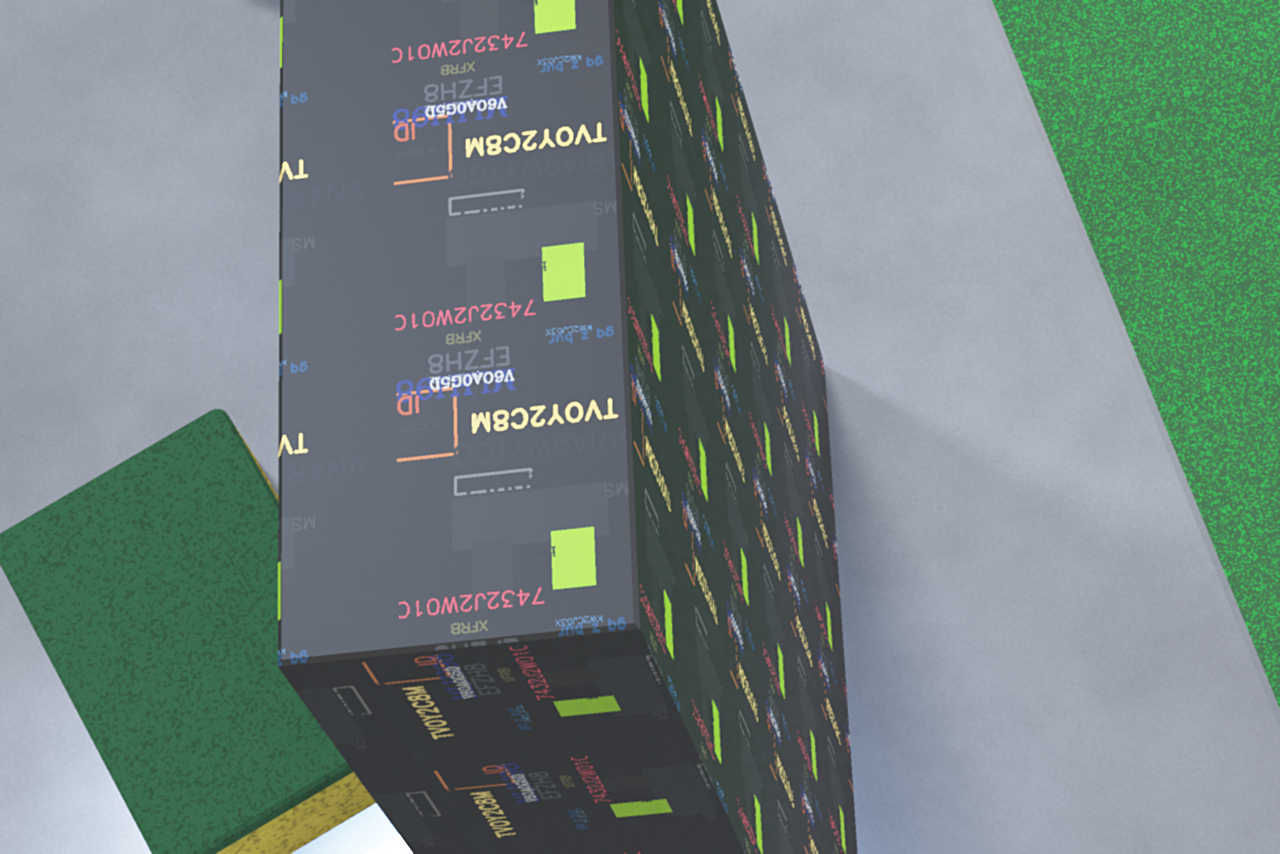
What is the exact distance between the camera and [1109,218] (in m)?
1.82

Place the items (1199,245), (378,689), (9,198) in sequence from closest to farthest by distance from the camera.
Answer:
(378,689), (9,198), (1199,245)

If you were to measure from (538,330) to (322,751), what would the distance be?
30.8 cm

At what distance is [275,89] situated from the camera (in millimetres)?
1001

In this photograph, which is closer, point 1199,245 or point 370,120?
point 370,120

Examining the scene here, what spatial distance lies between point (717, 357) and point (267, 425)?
27.1 cm

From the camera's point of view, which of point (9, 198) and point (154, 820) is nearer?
point (154, 820)

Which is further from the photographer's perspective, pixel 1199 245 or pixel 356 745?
pixel 1199 245

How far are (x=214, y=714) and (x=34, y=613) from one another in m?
0.06

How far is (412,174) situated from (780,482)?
0.677ft

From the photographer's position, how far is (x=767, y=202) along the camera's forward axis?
2.752ft

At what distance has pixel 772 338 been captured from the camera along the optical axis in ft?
2.68

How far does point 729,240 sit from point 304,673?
0.20m

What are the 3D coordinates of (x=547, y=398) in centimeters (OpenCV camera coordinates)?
(-1.5, -0.5, 59.0)

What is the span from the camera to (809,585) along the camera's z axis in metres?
0.84

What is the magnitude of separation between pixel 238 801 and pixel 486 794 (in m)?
0.26

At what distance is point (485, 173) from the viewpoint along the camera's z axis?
61.0 cm

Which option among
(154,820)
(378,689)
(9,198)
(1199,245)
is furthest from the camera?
(1199,245)

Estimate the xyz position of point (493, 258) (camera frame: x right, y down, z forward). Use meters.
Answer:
(-0.024, -0.027, 0.603)

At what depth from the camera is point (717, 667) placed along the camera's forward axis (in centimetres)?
65.9

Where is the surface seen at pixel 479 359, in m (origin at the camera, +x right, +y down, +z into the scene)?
(-0.026, -0.011, 0.596)

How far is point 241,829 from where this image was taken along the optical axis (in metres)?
0.88

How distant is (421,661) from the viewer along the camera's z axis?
0.58 m
